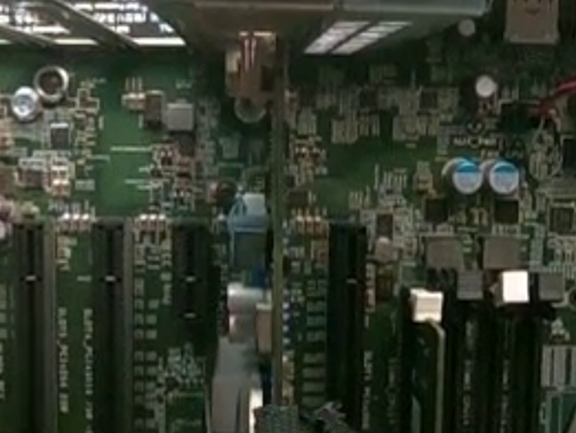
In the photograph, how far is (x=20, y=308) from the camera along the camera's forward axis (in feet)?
0.742

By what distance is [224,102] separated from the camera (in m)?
0.225

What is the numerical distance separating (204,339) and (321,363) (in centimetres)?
3.2

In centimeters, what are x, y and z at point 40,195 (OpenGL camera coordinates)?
(-6.5, 0.6, -22.6)

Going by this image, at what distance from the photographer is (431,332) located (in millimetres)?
210

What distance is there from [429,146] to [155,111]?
7.2 centimetres

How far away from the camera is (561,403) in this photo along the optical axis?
0.239 metres

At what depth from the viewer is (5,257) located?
226 mm

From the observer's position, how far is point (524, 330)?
0.763 ft

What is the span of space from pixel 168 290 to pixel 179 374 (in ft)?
0.075

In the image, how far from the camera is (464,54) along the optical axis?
22.5 cm

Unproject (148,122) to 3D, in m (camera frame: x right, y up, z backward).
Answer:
(-0.036, 0.025, -0.225)

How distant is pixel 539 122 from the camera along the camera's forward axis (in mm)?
227

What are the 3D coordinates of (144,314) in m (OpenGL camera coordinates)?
(-0.038, -0.026, -0.231)

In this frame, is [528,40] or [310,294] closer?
[528,40]

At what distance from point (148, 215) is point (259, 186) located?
30 millimetres

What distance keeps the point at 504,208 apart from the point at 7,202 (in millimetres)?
130

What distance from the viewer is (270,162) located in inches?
8.96

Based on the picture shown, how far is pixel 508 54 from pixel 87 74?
0.109m
